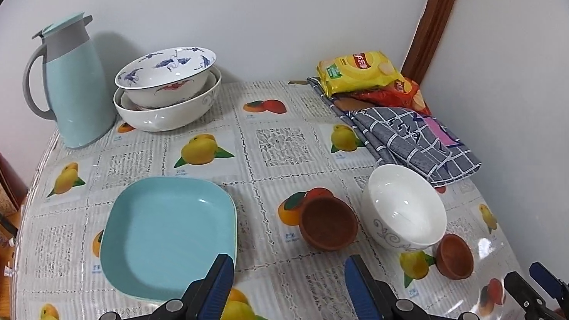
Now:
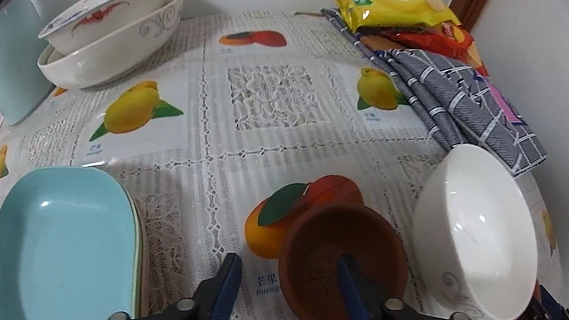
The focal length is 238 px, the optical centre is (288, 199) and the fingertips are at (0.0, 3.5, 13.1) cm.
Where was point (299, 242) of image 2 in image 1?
[305, 215]
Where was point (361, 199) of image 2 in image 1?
[333, 196]
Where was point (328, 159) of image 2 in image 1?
[316, 180]
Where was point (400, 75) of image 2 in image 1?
[358, 127]
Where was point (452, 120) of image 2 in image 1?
[390, 152]
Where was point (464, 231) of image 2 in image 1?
[400, 215]
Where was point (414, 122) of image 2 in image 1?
[367, 156]
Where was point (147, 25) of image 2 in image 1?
[206, 98]
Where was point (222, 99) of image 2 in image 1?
[255, 149]
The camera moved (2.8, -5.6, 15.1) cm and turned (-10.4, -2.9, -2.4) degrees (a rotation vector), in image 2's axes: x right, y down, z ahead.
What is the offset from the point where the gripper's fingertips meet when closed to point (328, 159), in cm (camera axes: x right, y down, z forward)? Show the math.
In image 1: (316, 180)
Lens distortion: small
With the camera's turn undone = (316, 180) rotated by (10.4, 2.9, 2.4) degrees = (331, 137)
Parallax in y = 137 - 159 = -22 px
Pixels from centre = 137 - 199 = -62 px
Depth = (focal length × move down - pixels from centre × move ahead) / parallax = (238 × (-5.6) - (-62) × 15.1) / (-22) = (-1332.8 - (-936.2)) / (-22) = -396.6 / (-22) = 18.0 cm
Right of the camera = (x - centre x) × depth / focal length = (328 - 288) × 18.0 / 238 = 3.0 cm
Down from the camera = (y - centre y) × depth / focal length = (159 - 199) × 18.0 / 238 = -3.0 cm
Offset = (right, down, depth) - fingertips = (3.0, -3.0, 18.0) - (0.0, 3.5, 13.1) = (3.0, -6.5, 4.9) cm
Between the fingers? no
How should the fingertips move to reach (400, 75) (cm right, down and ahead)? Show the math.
In image 1: (358, 127)
Lens distortion: too large to triangulate
Estimated depth ≈ 22.4 cm
Right of the camera ≈ 12.9 cm
Down from the camera ≈ -14.3 cm
Offset = (right, down, depth) - fingertips = (12.9, -14.3, 22.4) - (0.0, 3.5, 13.1) = (12.9, -17.8, 9.3) cm
Between the fingers? no
